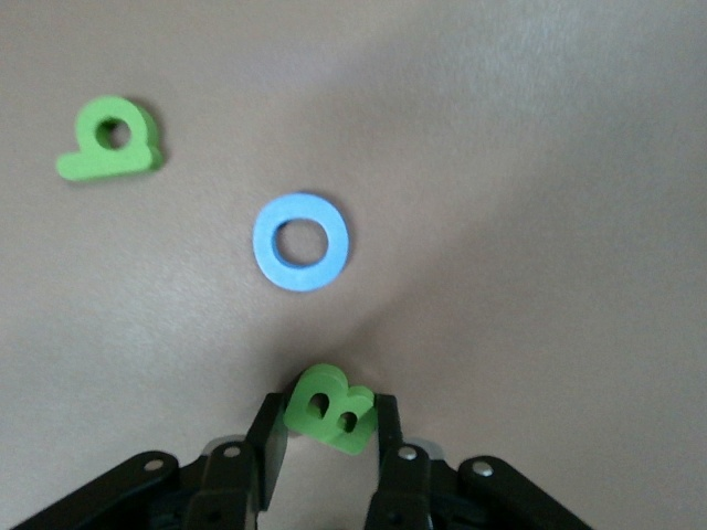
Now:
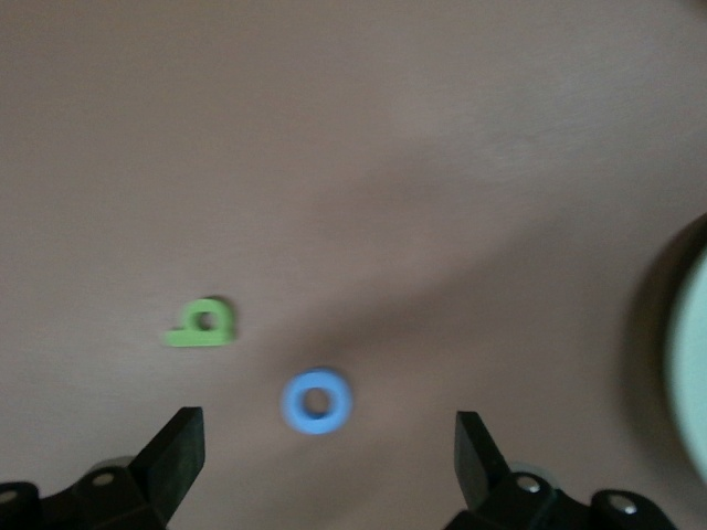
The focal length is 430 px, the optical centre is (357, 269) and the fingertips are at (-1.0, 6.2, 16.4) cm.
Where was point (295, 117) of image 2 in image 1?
out of view
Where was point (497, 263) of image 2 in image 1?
out of view
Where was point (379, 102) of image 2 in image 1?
out of view
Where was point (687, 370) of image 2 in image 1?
out of view
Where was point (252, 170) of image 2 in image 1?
out of view
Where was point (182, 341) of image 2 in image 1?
[82, 170]
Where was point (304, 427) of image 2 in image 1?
[281, 280]
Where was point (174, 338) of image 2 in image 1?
[68, 166]
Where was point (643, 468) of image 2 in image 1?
out of view
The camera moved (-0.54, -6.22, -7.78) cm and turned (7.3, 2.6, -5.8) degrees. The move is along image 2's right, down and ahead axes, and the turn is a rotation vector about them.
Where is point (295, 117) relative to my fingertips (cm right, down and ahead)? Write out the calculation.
Match in image 1: out of view, so can't triangulate
Estimated depth ≈ 22.3 cm
Right of the camera = (x - centre x) × depth / focal length = (295 - 357) × 22.3 / 430 = -3.2 cm
Down from the camera = (y - centre y) × depth / focal length = (117 - 269) × 22.3 / 430 = -7.9 cm
Offset = (right, down, depth) - fingertips = (-3.2, -7.9, 22.3) - (-1.0, 6.2, 16.4) = (-2.2, -14.1, 5.9) cm
Between the fingers? no
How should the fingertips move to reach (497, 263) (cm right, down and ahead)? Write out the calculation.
Match in image 1: out of view, so can't triangulate
Estimated depth ≈ 22.9 cm
Right of the camera = (x - centre x) × depth / focal length = (497 - 357) × 22.9 / 430 = 7.5 cm
Down from the camera = (y - centre y) × depth / focal length = (263 - 269) × 22.9 / 430 = -0.3 cm
Offset = (right, down, depth) - fingertips = (7.5, -0.3, 22.9) - (-1.0, 6.2, 16.4) = (8.5, -6.5, 6.5) cm
Between the fingers? no
